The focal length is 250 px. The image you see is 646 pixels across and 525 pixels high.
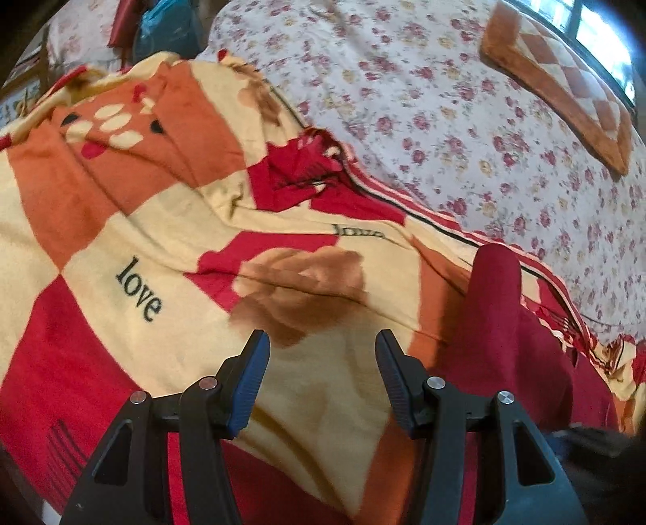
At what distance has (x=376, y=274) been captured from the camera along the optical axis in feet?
0.696

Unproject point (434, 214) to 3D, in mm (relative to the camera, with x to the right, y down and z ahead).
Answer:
(159, -81, 324)

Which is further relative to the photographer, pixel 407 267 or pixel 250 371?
pixel 407 267

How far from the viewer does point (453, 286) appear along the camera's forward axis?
0.248 m

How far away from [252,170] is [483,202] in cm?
32.4

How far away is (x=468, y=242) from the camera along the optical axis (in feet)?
1.016

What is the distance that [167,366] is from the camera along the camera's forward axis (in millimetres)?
122

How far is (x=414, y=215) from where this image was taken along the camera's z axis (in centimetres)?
31.9

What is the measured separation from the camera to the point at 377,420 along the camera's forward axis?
4.99 inches

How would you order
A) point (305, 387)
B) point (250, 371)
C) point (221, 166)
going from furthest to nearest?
point (221, 166) > point (305, 387) > point (250, 371)

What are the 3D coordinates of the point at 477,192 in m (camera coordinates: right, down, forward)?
(0.229, -0.117, 0.306)

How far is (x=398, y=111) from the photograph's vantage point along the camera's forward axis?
0.310 m

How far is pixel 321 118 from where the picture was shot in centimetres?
33.3

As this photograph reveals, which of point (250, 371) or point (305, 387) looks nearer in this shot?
point (250, 371)

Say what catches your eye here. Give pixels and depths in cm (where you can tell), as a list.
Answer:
- floral sheet [444,101]: 29.3 cm
- brown checked mat [565,81]

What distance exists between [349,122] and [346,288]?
276mm

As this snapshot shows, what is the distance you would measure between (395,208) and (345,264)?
6.11 inches

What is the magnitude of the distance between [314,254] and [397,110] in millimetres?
275
